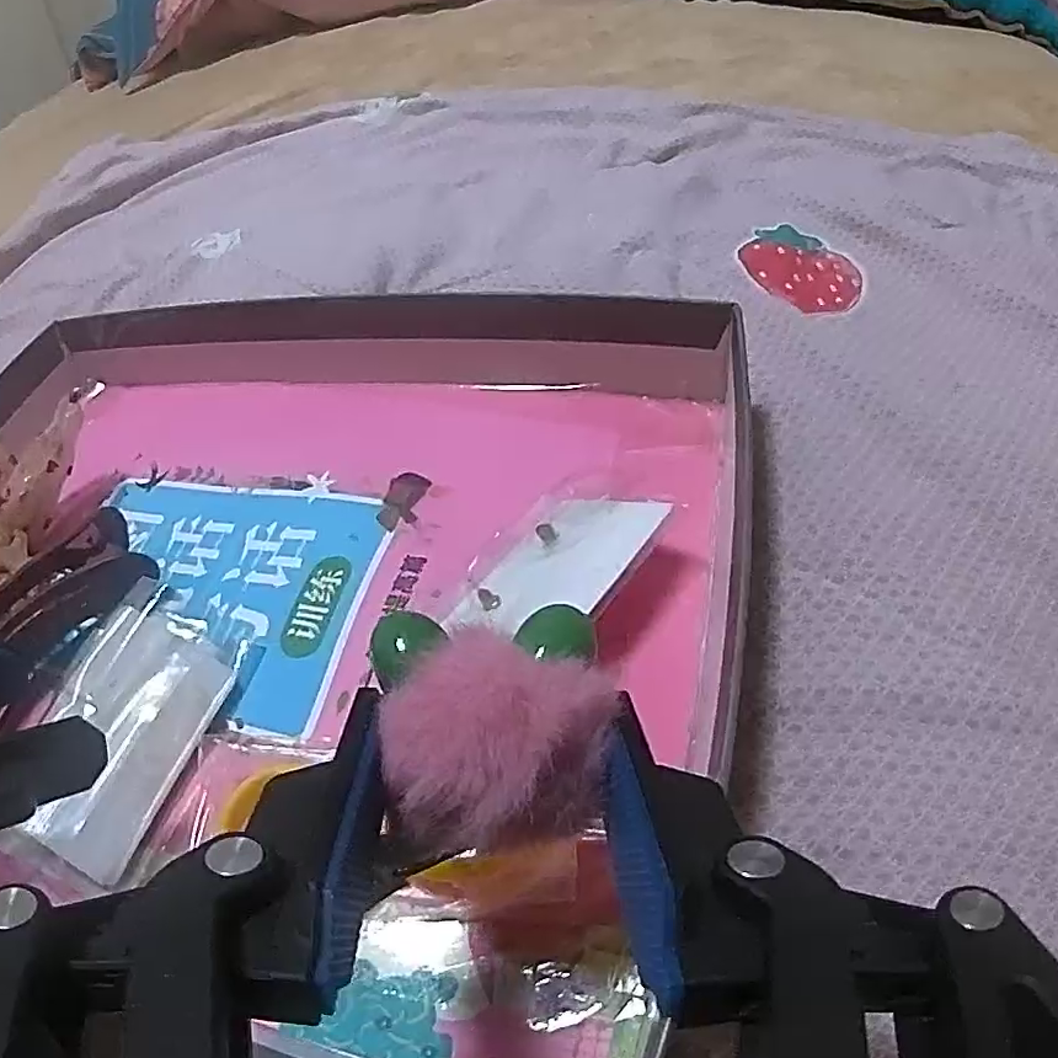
The pom-pom located at (492, 737) has a width of three centimetres.
The estimated depth of the pom-pom located at (492, 737) from the camera is ten centimetres.
